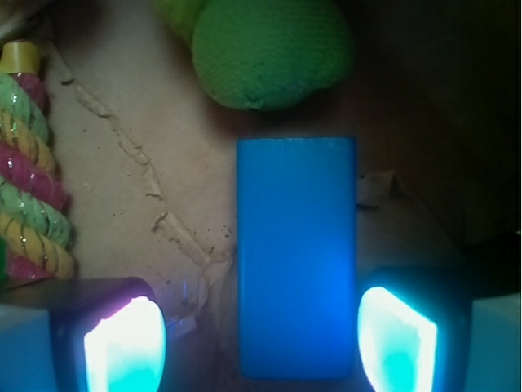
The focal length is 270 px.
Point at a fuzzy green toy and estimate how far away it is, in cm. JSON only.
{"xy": [263, 53], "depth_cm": 6.3}
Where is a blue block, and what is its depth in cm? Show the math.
Position in the image: (296, 183)
Edge pixels: (238, 258), (355, 258)
Apparent size = 355 - 238 = 117 px
Actual size: about 3.2 cm
Depth = focal length * actual size / apparent size = 270 * 3.2 / 117 = 7.4 cm
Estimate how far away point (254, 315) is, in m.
0.074
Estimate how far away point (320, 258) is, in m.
0.072
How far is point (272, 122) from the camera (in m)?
0.092
